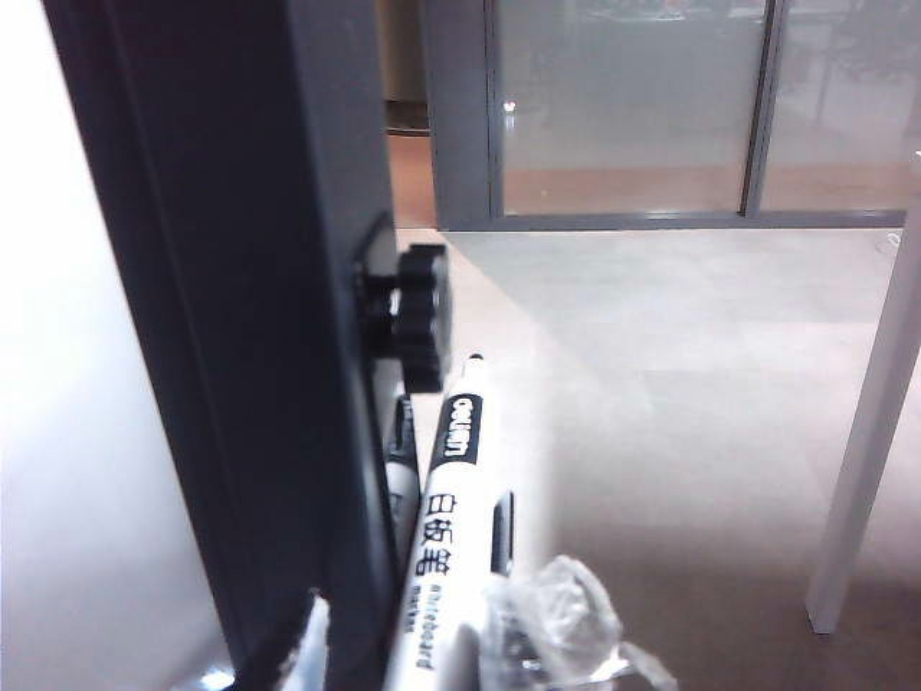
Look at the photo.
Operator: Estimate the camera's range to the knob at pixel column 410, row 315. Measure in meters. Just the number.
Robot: 0.087
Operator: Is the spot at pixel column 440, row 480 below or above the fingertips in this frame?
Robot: above
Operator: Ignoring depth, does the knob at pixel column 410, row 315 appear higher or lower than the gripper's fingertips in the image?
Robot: higher
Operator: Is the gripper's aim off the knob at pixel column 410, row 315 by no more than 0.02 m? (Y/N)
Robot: N
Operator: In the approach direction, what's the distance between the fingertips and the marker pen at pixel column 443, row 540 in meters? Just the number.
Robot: 0.013
